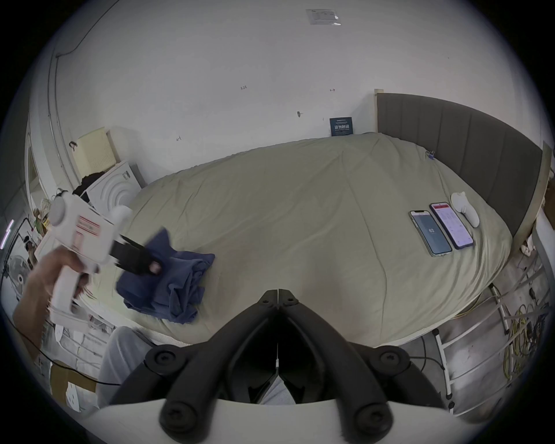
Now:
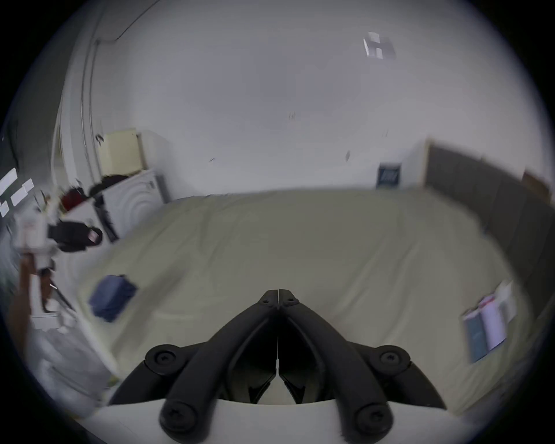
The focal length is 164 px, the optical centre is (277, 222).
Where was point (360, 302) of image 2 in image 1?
[296, 209]
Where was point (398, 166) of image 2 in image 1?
[349, 118]
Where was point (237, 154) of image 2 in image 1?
[199, 129]
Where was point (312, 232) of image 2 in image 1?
[262, 174]
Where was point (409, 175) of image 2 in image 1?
[361, 124]
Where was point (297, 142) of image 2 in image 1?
[250, 109]
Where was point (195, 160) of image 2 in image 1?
[162, 142]
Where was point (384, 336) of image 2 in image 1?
[317, 230]
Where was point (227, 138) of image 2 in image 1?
[189, 116]
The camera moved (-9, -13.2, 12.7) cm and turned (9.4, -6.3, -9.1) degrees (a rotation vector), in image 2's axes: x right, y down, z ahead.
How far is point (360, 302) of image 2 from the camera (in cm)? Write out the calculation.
Match in image 1: (296, 209)
Lens distortion: too large to triangulate
Depth by eye: about 31.6 cm
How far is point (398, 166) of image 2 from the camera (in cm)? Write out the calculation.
Match in image 1: (349, 118)
Lens distortion: too large to triangulate
Depth by eye: about 90.4 cm
